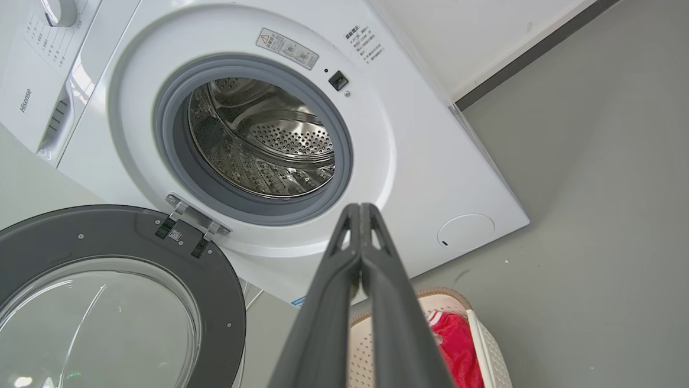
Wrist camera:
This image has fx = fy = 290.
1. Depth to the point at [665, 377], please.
0.334m
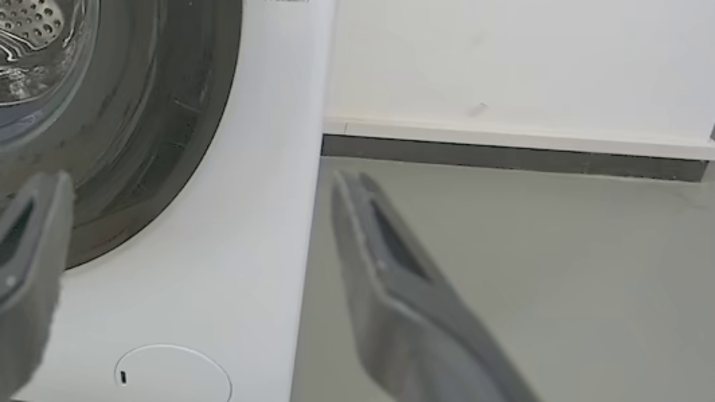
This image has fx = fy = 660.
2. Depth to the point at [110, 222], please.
0.465m
